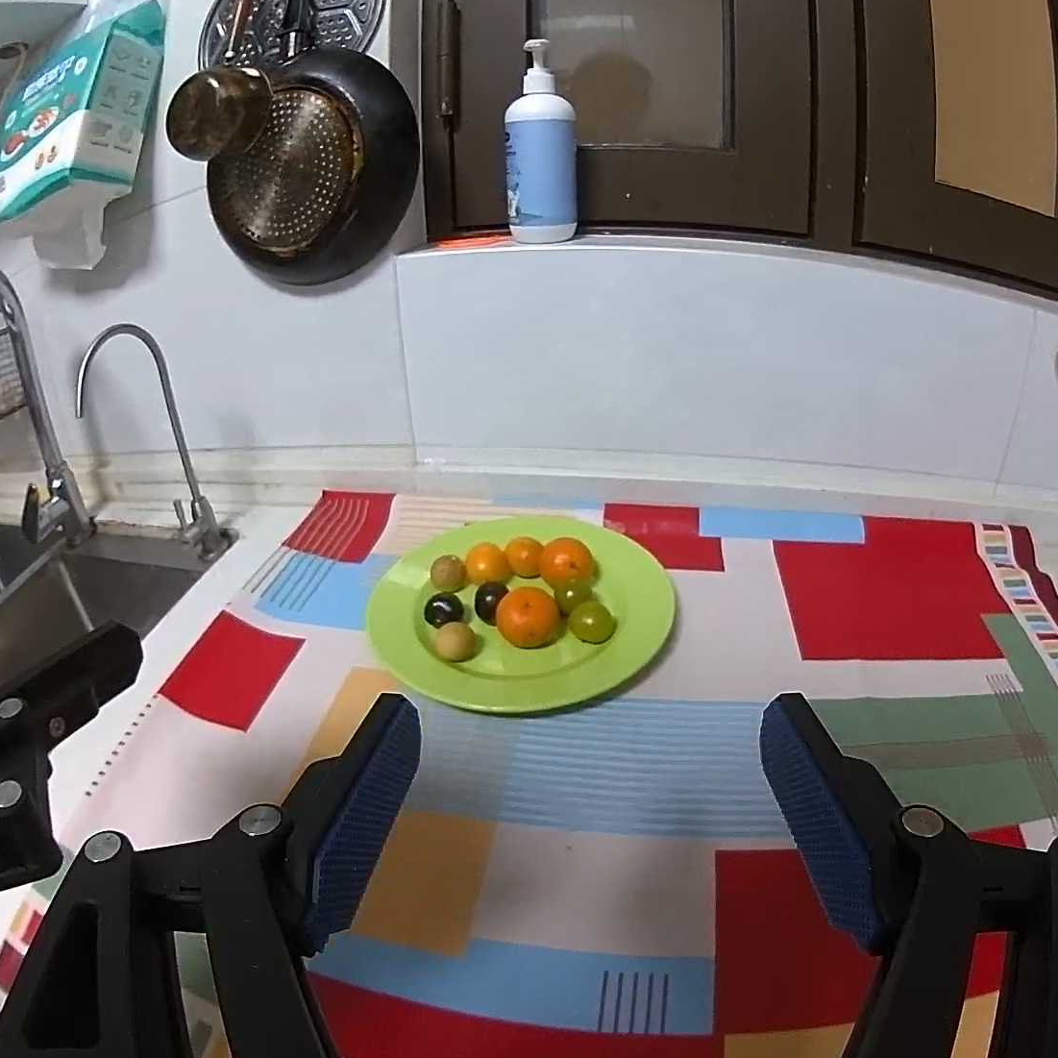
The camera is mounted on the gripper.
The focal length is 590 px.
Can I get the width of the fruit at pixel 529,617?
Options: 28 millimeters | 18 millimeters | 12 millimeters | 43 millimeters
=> 43 millimeters
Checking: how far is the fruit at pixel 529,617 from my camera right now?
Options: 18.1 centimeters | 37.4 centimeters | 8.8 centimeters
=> 37.4 centimeters
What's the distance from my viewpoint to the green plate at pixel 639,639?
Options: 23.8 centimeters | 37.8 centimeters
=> 37.8 centimeters
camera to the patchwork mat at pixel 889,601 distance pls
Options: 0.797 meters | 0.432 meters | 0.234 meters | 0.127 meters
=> 0.432 meters
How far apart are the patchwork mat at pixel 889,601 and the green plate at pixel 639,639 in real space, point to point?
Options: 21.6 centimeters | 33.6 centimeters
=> 21.6 centimeters
